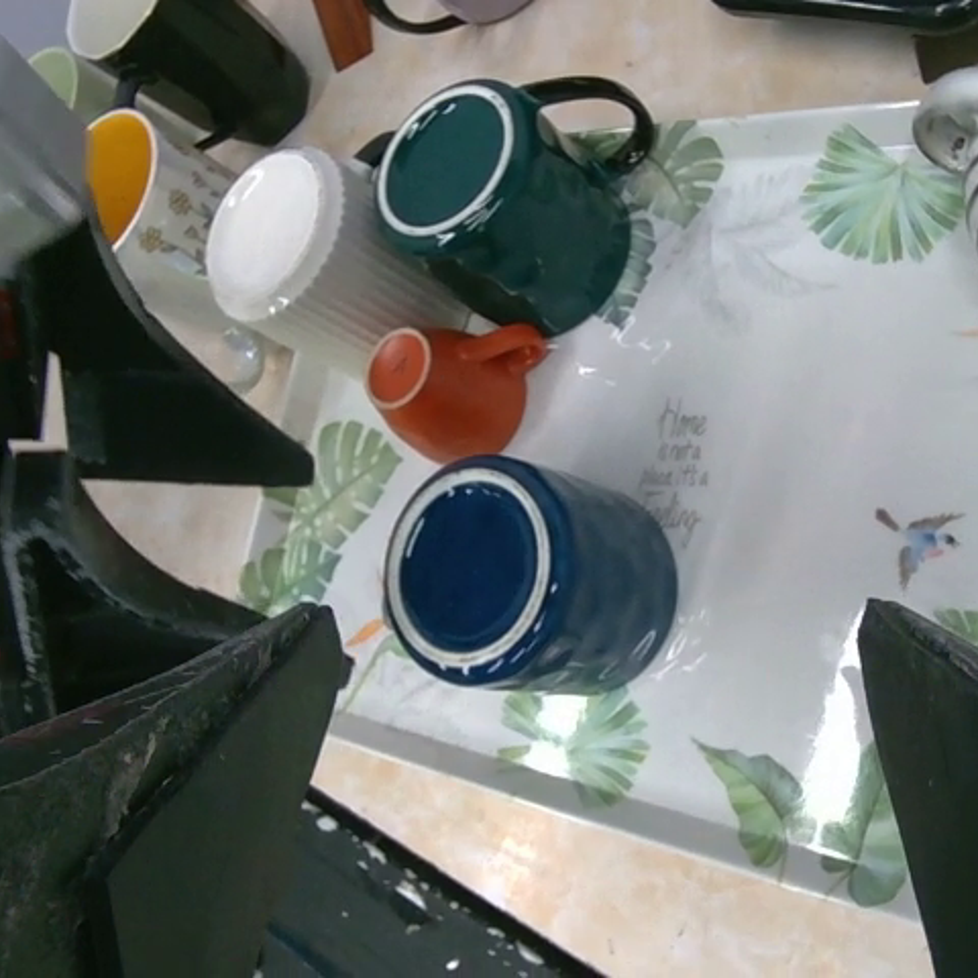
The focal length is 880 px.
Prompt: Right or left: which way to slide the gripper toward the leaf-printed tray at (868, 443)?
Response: right

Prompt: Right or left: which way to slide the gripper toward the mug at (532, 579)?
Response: left

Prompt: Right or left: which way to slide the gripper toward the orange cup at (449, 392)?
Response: left

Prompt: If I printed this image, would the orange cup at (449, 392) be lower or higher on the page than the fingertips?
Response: higher

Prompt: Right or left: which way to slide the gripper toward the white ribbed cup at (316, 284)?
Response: left

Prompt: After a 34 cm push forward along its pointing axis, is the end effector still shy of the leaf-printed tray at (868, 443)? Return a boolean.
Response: false

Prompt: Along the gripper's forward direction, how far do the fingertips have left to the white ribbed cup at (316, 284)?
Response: ~23.1 cm

